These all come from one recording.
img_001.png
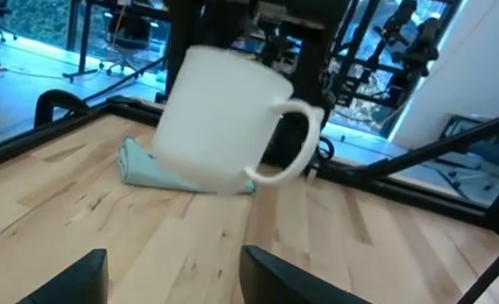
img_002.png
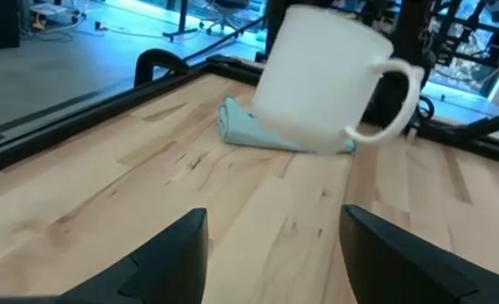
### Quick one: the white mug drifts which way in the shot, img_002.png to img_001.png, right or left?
Left

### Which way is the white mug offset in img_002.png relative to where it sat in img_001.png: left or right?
Right

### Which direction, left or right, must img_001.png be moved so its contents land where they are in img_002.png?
Right

